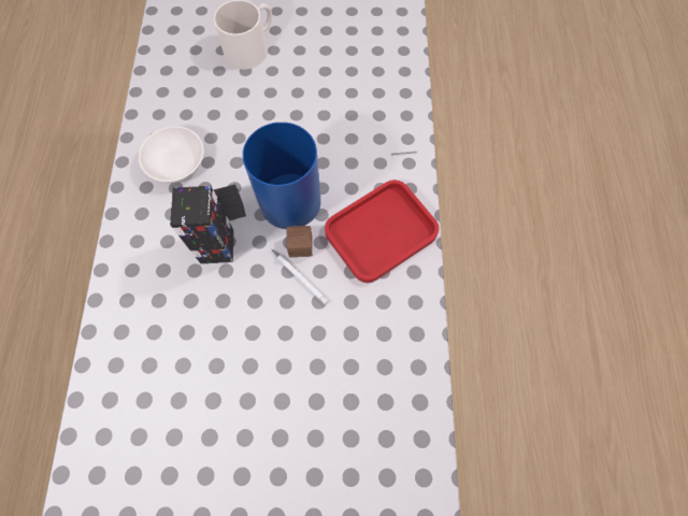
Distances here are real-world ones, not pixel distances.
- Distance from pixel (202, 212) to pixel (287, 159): 0.216 meters
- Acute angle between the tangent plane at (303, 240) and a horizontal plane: 0°
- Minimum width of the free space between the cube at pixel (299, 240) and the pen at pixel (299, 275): 0.007 meters
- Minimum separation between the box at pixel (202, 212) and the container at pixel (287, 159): 0.057 meters
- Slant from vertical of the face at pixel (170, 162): 90°
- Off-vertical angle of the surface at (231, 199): 24°
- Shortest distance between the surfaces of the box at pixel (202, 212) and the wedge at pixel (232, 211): 0.016 meters
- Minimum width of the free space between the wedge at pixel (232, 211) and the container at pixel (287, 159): 0.027 meters
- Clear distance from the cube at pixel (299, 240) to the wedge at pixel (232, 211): 0.087 meters
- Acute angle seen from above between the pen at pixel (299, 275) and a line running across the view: 45°
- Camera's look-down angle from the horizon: 69°
